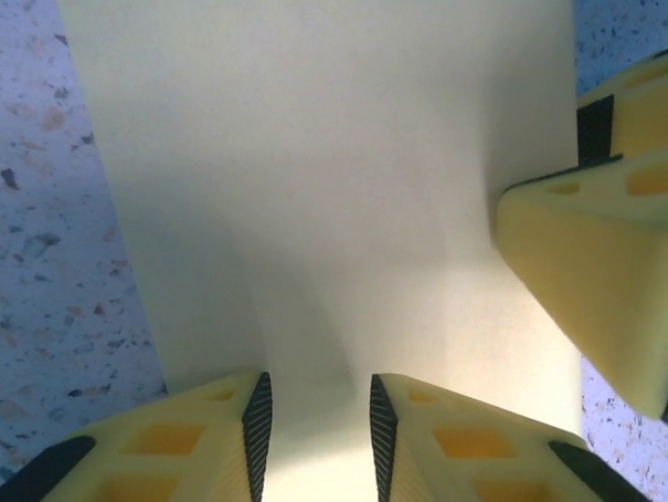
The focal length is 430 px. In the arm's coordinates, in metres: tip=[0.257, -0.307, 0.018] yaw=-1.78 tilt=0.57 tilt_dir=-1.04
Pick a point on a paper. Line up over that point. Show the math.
Paper: at (313, 136)
Going straight down, the gripper lands at: (310, 384)
Gap right in the image: about 0.000 m
Gap up in the image: about 0.055 m
Image right, in the arm's axes = (cos(yaw), sin(yaw)) = (cos(-1.78), sin(-1.78)) = (-0.208, -0.978)
Image up, in the arm's axes = (-sin(yaw), cos(yaw)) = (0.978, -0.208)
Move = gap right * image right + gap up * image up = 0.000 * (-0.208, -0.978) + 0.055 * (0.978, -0.208) = (0.054, -0.011) m
Target = tip + move = (0.257, -0.307) + (0.054, -0.011) = (0.311, -0.318) m
Distance to move = sqrt(0.054^2 + (-0.011)^2) = 0.055 m
Lined up before the move (within 0.02 m)? 0.055 >= 0.02, so no
